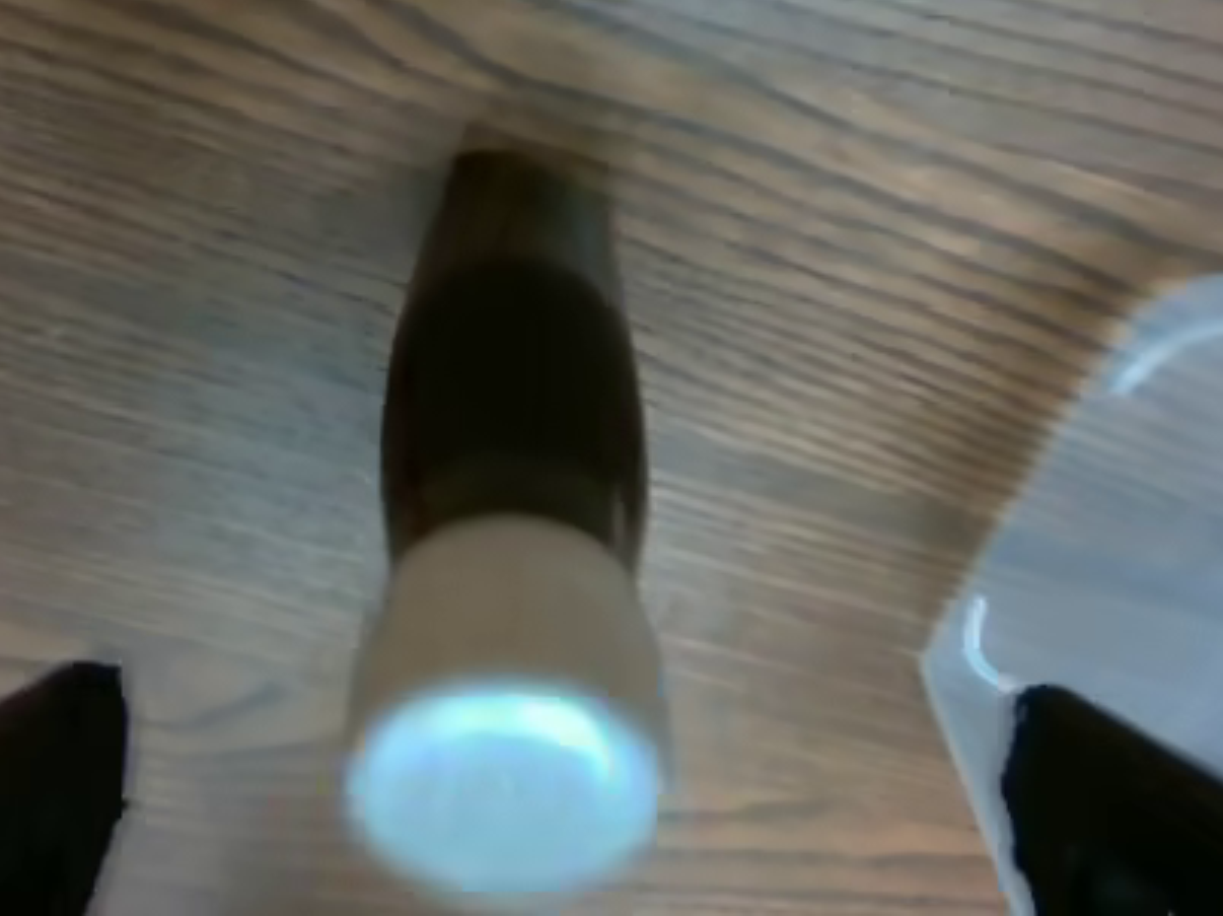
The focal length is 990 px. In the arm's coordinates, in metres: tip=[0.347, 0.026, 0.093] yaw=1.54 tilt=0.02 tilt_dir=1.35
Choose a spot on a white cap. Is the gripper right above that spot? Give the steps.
White cap: at (509, 762)
Spot straight below the gripper: (556, 721)
Offset right in the picture ~ -0.004 m
Offset up in the picture ~ 0.009 m (measured in the arm's xy plane; from this camera angle, the point appears below the landing spot)
Picture right, in the arm's axes = (cos(yaw), sin(yaw)) = (cos(1.54), sin(1.54)) = (0.031, 1.000)
Picture up, in the arm's axes = (-sin(yaw), cos(yaw)) = (-1.000, 0.031)
Move = offset right * picture right + offset up * picture up = -0.004 * (0.031, 1.000) + 0.009 * (-1.000, 0.031) = (-0.009, -0.004) m
Goal = tip + move = (0.347, 0.026) + (-0.009, -0.004) = (0.338, 0.022) m
Distance to move = sqrt((-0.009)**2 + (-0.004)**2) = 0.010 m
Lined up (within 0.02 m)? 0.010 < 0.02, so yes
